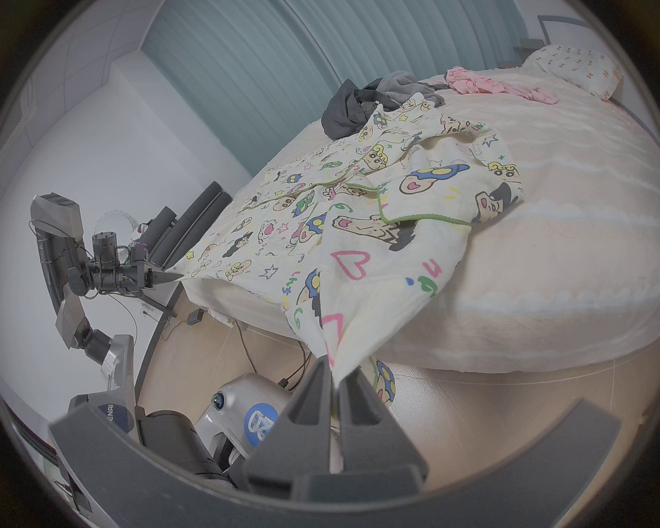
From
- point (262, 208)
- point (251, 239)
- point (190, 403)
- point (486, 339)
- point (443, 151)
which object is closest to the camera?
point (486, 339)

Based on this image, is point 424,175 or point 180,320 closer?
point 424,175

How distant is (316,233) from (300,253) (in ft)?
0.095

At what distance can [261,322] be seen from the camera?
0.319 m

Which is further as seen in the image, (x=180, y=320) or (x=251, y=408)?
(x=180, y=320)

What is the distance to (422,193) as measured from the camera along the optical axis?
4.54 inches

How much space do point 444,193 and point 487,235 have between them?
0.160ft

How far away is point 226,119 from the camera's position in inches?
59.94

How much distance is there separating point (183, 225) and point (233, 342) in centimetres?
159.4

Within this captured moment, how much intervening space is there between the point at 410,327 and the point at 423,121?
0.351 m

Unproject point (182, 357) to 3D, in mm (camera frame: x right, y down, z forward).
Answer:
(-1059, 668, 966)

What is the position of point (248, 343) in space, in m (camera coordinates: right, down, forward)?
(-0.390, 0.377, 0.772)

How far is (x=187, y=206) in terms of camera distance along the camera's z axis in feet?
5.573

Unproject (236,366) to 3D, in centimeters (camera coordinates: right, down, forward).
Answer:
(-43.8, 48.0, 71.1)

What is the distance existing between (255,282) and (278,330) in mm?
158

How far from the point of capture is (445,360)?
0.155 meters

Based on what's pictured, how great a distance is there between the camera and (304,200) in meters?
0.261

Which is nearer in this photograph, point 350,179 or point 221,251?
point 350,179

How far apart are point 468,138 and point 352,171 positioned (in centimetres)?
17.5

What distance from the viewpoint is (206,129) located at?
5.254 feet

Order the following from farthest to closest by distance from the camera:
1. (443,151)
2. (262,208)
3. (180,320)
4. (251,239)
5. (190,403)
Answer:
1. (180,320)
2. (190,403)
3. (262,208)
4. (251,239)
5. (443,151)

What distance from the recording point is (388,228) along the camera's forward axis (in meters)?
0.126

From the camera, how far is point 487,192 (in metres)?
0.107
